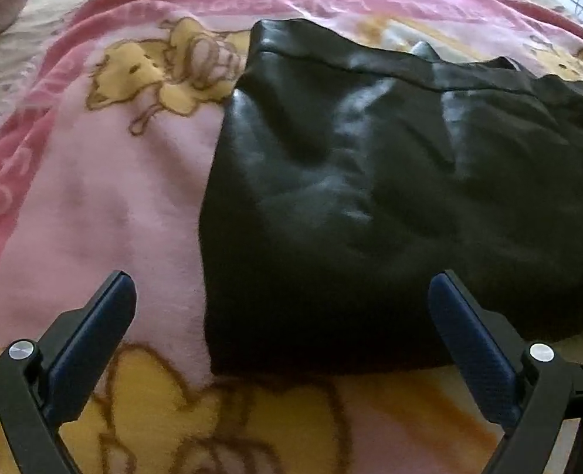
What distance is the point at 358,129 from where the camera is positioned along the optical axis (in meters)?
0.204

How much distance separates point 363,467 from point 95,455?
12.5 centimetres

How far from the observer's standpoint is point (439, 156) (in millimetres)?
198

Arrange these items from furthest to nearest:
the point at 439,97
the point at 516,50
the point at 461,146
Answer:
the point at 516,50 → the point at 439,97 → the point at 461,146

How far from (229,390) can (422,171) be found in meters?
0.152

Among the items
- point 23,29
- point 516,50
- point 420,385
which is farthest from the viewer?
point 23,29

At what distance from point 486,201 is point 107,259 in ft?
0.735

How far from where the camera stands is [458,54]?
1.202ft

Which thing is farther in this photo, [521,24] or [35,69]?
[521,24]

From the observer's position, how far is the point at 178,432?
0.483 feet

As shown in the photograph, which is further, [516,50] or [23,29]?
[23,29]

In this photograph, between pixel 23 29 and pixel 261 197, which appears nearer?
pixel 261 197

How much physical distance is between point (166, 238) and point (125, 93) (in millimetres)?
178

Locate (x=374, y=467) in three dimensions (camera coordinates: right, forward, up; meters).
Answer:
(0.039, 0.142, -0.110)

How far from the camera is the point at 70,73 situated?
1.043 feet

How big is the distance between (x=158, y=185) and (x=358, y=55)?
0.571 ft

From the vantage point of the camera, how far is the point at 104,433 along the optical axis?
0.141m

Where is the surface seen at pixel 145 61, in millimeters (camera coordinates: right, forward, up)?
(-153, 322, 177)

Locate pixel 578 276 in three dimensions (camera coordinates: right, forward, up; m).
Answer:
(0.158, 0.154, -0.030)

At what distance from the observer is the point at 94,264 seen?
19.8 centimetres

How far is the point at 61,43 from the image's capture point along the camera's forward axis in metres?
0.358

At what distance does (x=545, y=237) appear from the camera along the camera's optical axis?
170 millimetres

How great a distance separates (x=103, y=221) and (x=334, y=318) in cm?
16.1
